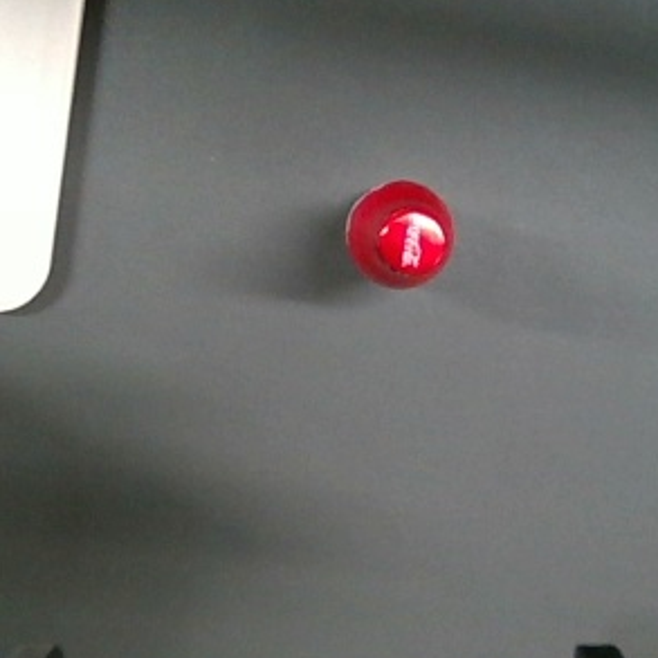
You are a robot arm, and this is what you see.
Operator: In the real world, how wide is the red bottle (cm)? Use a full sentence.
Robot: The span of the red bottle from edge to edge is 5.0 cm.
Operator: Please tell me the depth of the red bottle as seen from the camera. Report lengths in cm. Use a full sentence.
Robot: The range from the camera to the red bottle is 39.5 cm.
